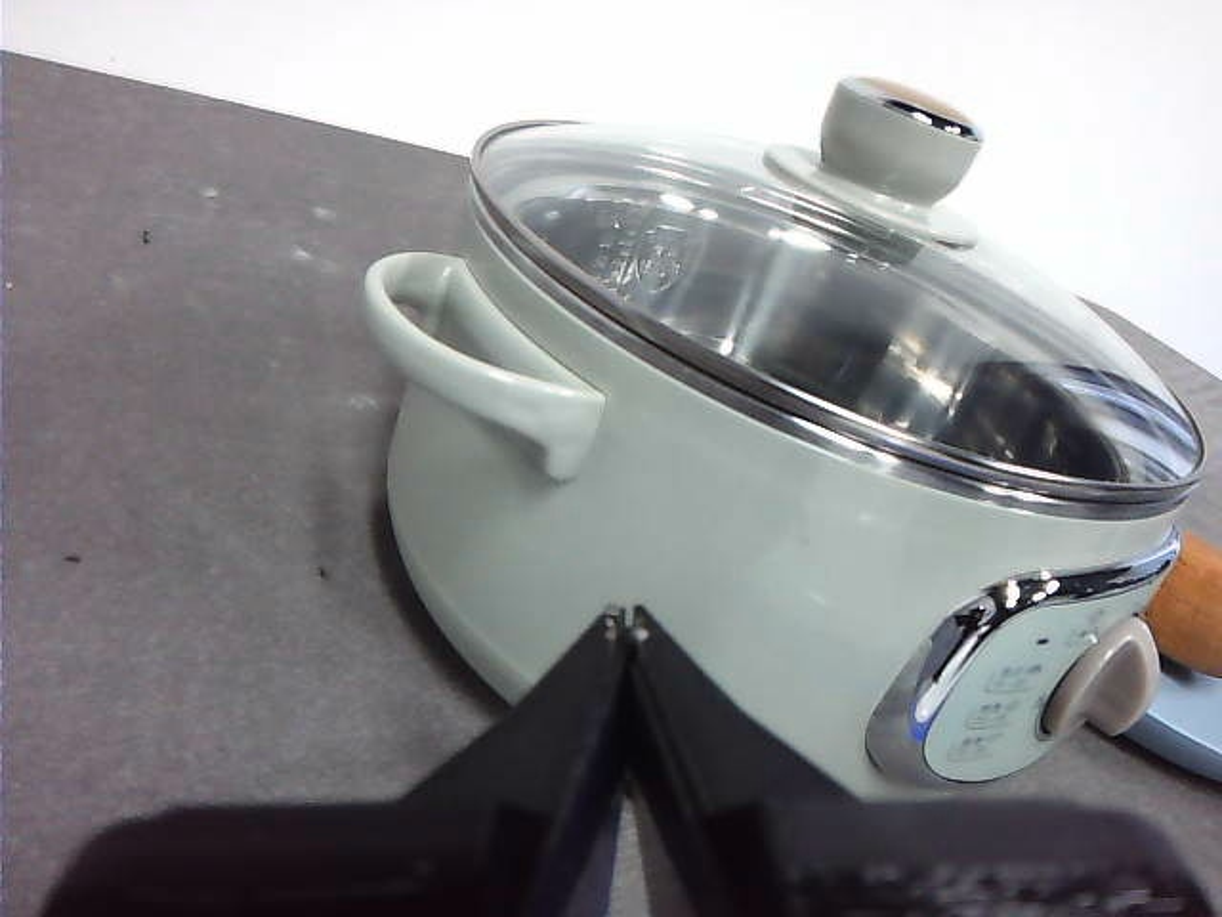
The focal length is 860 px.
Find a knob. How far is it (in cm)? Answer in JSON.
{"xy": [1110, 686], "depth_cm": 22.8}
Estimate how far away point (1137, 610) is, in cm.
23.2
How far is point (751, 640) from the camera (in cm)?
20.6
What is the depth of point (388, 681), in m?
0.261
